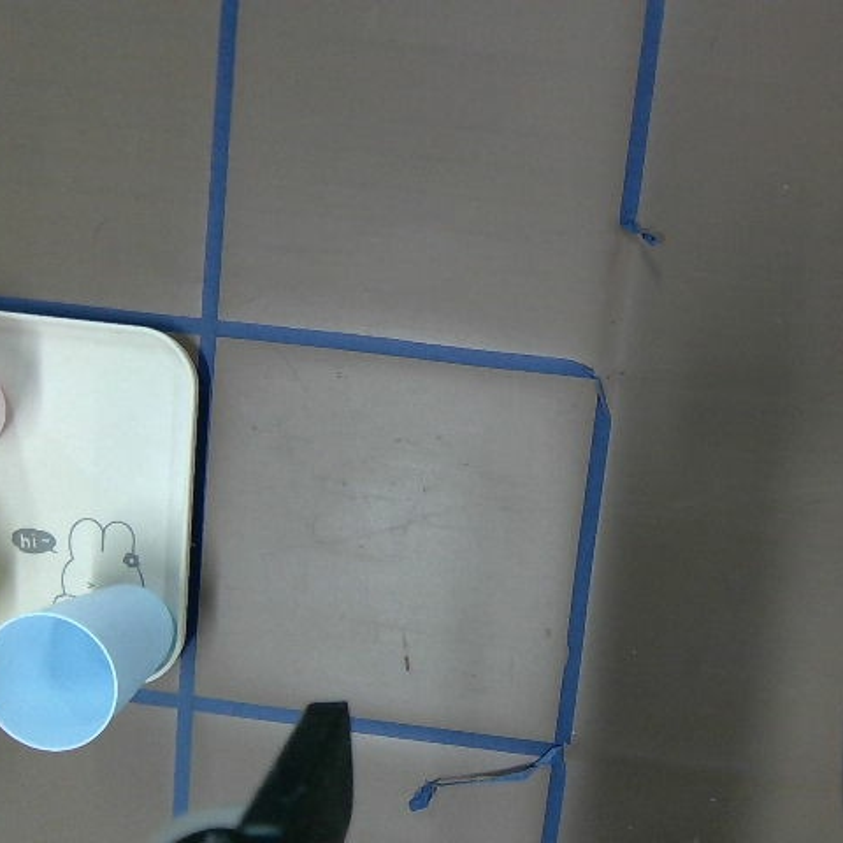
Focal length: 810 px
Along the tool axis, the tray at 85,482 sits beyond the tool tip by 34 centimetres.
Distance from the claw tips to the cup at 65,666 is estimated at 44 centimetres.
The tray is positioned to the gripper's left.
